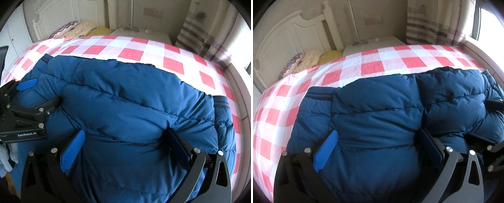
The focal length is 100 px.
**Question:** What's the range from the camera to the pink-and-white checked bed at <353, 62> (mm)? A rough figure will do. Return JSON.
**Answer:** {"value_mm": 278}

**Question:** Hey, which is nearer the camera, the large blue puffer jacket at <378, 109> or the spot at pixel <430, 157>? Return JSON.
**Answer:** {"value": "spot at pixel <430, 157>"}

**Question:** Please report the distance between the lens and the nightstand at <378, 42>. I need it in mm. A rough figure will do. Return JSON.
**Answer:** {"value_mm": 740}

